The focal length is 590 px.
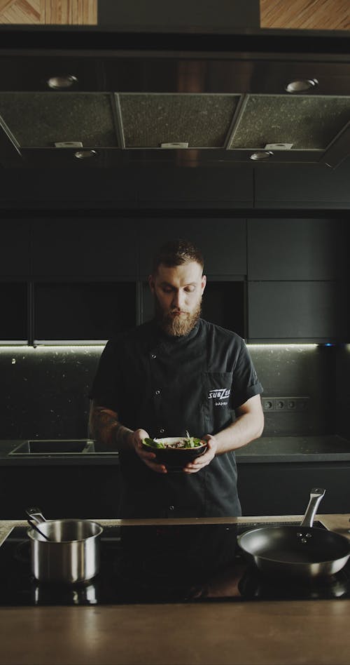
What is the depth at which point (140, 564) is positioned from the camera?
1.32m

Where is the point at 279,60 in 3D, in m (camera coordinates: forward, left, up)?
(1.07, -0.19, 0.49)

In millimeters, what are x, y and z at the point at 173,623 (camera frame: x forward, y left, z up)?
(1062, 2, -521)

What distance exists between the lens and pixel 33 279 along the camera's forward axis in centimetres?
332

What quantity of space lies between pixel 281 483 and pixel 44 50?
2.44 metres

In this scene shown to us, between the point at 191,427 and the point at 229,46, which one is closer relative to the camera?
the point at 229,46

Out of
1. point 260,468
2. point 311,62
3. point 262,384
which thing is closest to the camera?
point 311,62

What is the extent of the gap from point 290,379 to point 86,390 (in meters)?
1.25

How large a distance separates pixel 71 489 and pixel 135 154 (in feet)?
6.43

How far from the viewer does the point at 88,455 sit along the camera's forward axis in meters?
2.95

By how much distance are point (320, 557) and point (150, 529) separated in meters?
0.46

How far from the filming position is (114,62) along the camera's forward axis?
1.06m

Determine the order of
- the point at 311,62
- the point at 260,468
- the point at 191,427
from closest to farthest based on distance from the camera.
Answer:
the point at 311,62 → the point at 191,427 → the point at 260,468

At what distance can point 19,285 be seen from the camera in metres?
3.59

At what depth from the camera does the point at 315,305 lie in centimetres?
339

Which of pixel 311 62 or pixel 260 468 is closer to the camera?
pixel 311 62

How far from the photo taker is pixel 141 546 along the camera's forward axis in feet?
4.69

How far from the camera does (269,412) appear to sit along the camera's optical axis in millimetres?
3588

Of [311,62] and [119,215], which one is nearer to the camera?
[311,62]

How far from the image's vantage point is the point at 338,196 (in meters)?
3.29

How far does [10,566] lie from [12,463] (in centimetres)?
168

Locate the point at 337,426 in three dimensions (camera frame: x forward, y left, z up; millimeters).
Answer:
(3584, -984, -565)

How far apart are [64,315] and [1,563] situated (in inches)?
93.4
